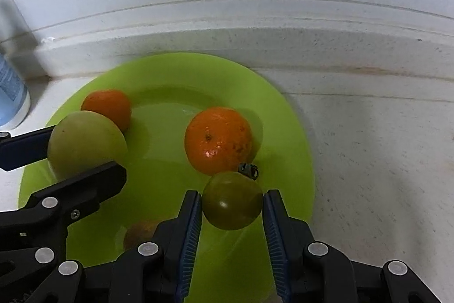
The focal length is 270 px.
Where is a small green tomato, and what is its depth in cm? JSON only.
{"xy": [231, 199], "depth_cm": 11.3}
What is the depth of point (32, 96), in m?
0.262
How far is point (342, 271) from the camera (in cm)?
6.4
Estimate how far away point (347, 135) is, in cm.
19.1
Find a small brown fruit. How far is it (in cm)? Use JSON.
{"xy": [139, 234], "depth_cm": 13.3}
